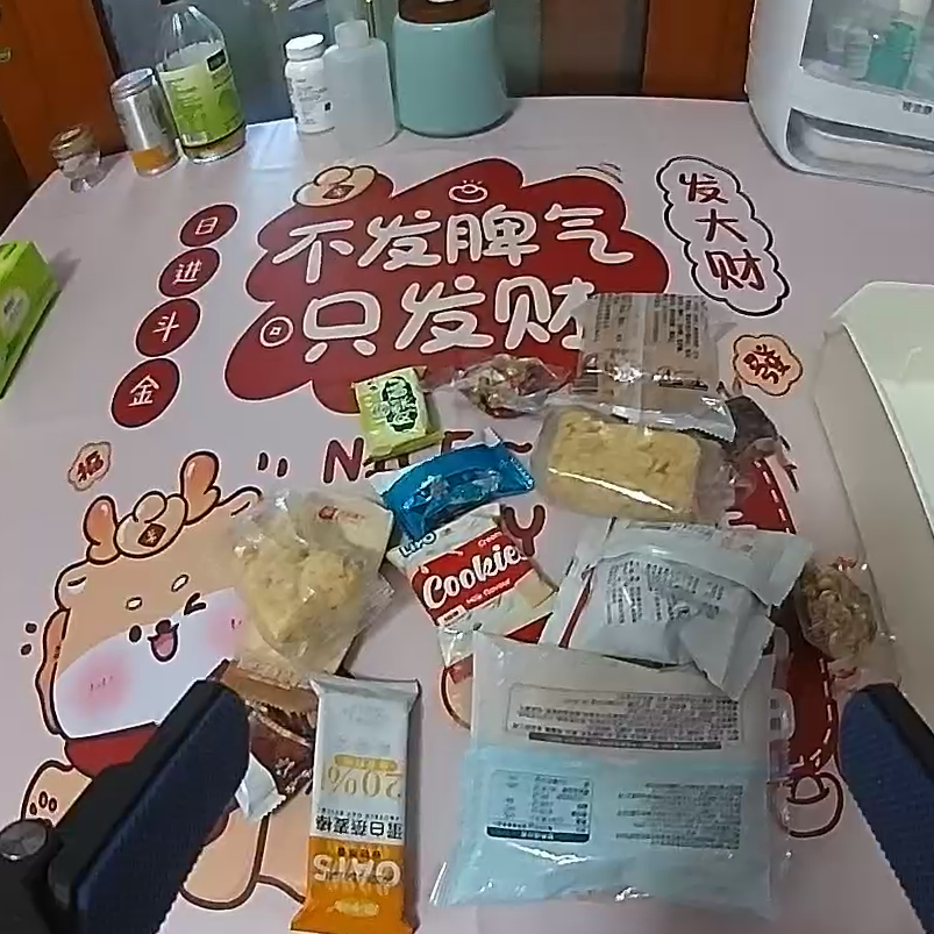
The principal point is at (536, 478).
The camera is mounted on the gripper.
in camera coordinates (x right, y up, z backward), what is the position of the orange-and-white oat bar? use centimeters.
Answer:
(-7.7, -14.4, -28.3)
Find the grey-white sachet in the camera frame (x right, y up, z backward) and report its coordinates in centimeters.
Answer:
(6.3, -4.4, -32.1)
pos of the blue wrapped biscuit relative to cam, x right, y up, z backward, in centimeters
Answer:
(-4.3, -0.1, -37.9)
Give the 3D coordinates of the mint-green canister relative to the camera origin, in centimeters, with the axis convention x right, y up, z backward.
Answer:
(-8.1, 38.6, -56.0)
